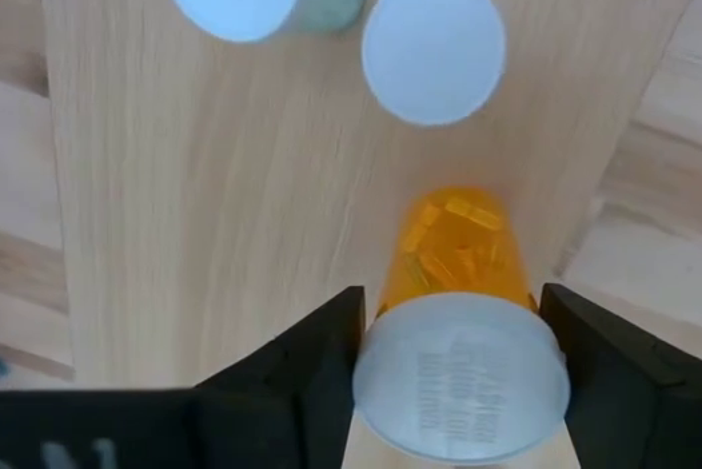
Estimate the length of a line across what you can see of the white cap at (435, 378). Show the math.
True size ≈ 4.0 cm
Endpoints: (354, 378), (567, 378)
Apparent size = 567 − 354 = 213 px
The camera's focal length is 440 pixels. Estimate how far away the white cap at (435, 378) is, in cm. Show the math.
Distance from the camera = focal length × true size ÷ apparent size = 440 × 4.0 ÷ 213 = 8.3 cm
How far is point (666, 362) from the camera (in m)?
0.066
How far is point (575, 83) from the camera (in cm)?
13.5
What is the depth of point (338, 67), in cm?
14.0
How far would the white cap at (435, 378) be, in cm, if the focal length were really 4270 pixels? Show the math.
Distance from the camera = focal length × true size ÷ apparent size = 4270 × 4.0 ÷ 213 = 80.2 cm
